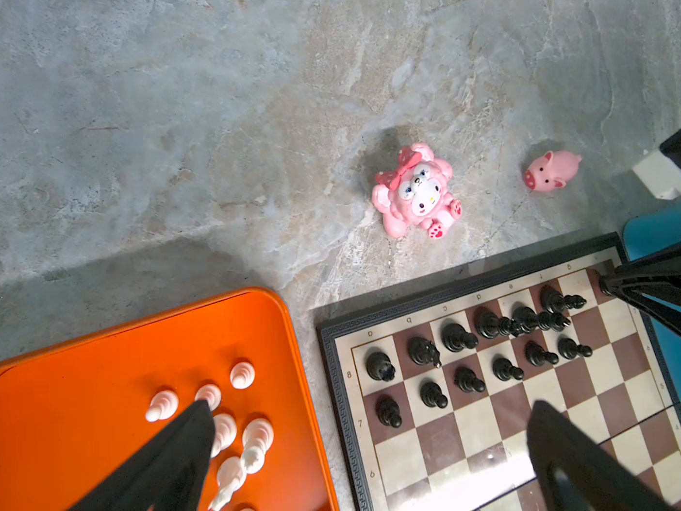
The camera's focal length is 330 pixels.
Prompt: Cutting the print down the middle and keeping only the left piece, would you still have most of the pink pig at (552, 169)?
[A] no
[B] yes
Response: [A] no

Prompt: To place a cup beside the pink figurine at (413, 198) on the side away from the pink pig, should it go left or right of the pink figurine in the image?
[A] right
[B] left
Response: [B] left

